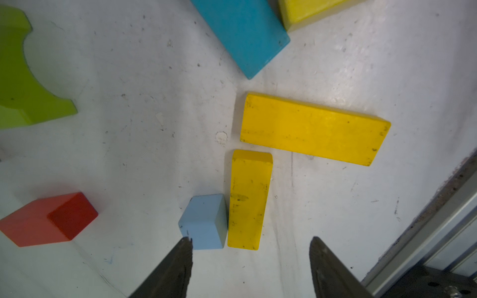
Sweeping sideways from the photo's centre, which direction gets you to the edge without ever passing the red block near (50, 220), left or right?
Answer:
right
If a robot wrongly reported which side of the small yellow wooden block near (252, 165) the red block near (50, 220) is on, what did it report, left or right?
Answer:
right
